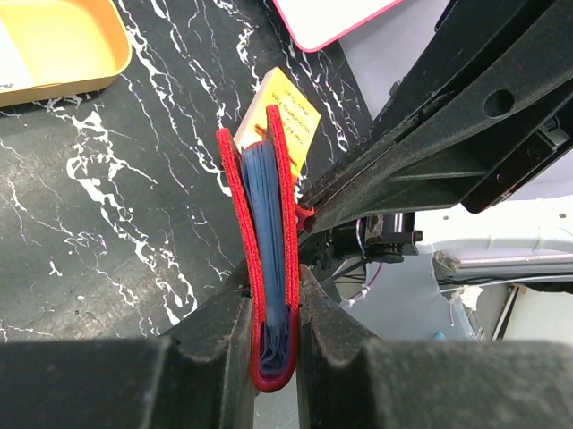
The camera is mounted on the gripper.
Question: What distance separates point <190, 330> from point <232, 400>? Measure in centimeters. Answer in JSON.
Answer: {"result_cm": 2.2}

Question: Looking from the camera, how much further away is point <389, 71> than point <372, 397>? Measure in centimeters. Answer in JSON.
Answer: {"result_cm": 68.4}

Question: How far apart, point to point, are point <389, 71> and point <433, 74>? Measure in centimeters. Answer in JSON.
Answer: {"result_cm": 63.0}

